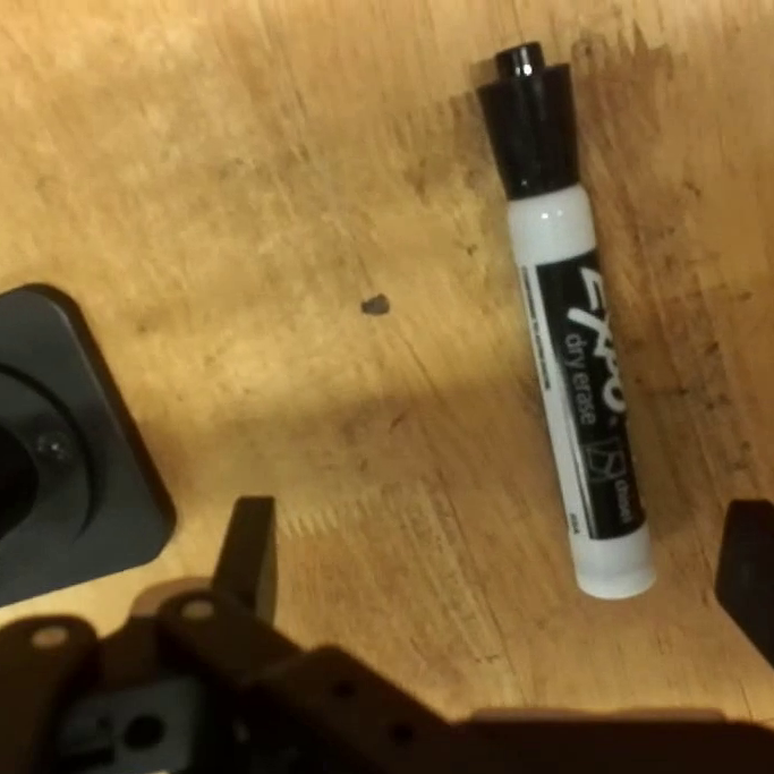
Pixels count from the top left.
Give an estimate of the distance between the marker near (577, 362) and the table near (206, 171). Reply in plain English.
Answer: Taking depth into account, the marker and the table are 9.2 centimeters apart.
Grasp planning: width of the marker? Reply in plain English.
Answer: The physical width of the marker comes out to 1.6 centimeters.
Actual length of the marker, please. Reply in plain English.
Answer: Physically, the marker is about 12.1 centimeters in length.
